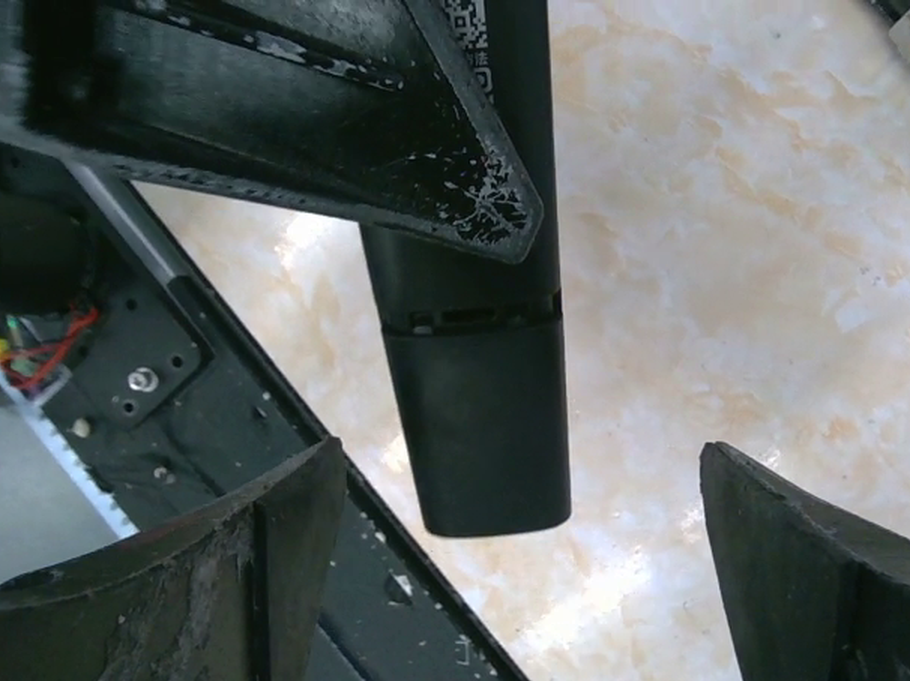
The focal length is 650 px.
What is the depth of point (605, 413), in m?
0.330
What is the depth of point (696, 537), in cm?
33.0
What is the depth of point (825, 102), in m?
0.300
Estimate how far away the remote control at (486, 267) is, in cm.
13.4
